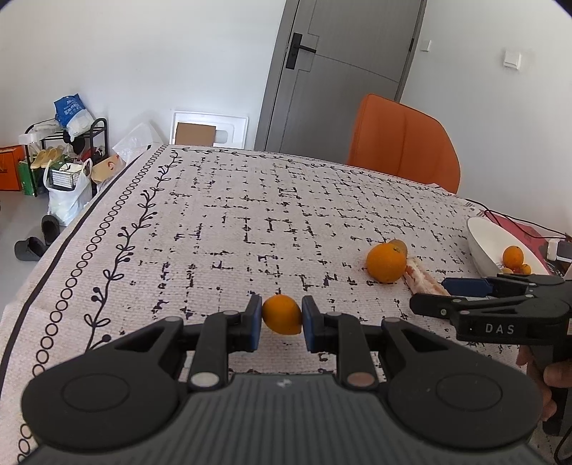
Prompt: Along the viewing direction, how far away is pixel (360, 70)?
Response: Roughly 54.8 inches.

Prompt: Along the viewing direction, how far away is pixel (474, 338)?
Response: Roughly 5.2 inches.

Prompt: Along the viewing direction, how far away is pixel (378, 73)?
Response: Roughly 55.5 inches.

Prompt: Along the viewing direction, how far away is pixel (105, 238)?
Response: Roughly 7.9 inches.

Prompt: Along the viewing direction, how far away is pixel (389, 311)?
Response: Roughly 8.3 inches.

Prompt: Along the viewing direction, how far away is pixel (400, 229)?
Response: Roughly 12.8 inches.

